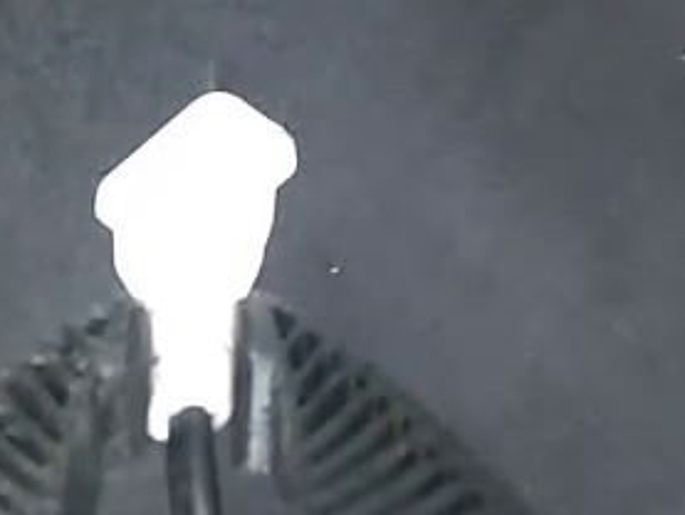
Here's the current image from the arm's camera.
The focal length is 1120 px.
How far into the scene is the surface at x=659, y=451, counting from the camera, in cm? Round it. 26 cm
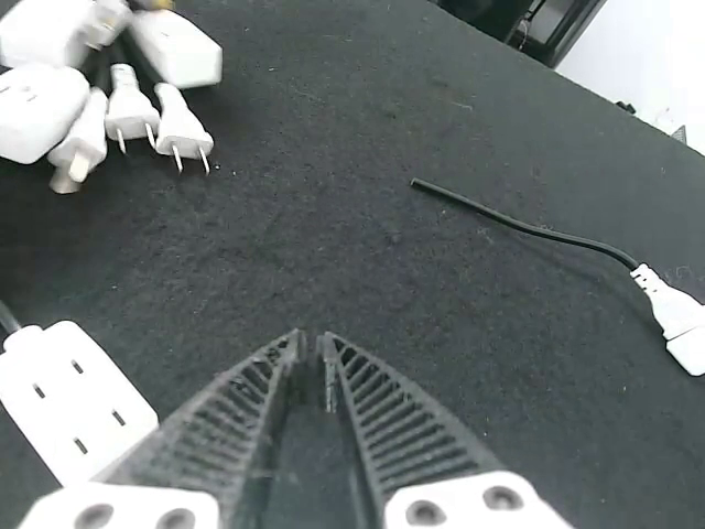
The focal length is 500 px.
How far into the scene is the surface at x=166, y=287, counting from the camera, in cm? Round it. 19 cm
